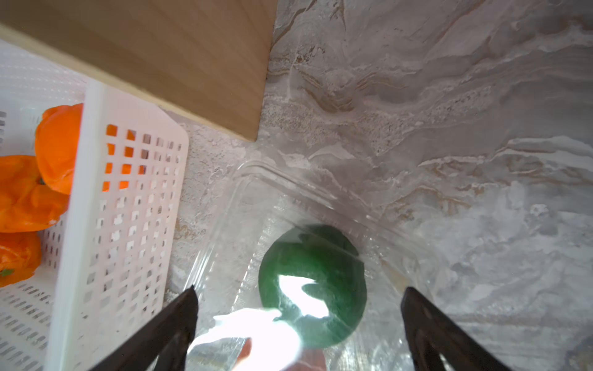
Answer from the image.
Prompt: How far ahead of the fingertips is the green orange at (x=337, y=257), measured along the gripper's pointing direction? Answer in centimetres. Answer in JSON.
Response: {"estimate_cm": 2.8}

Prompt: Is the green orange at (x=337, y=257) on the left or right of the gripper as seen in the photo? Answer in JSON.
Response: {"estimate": "right"}

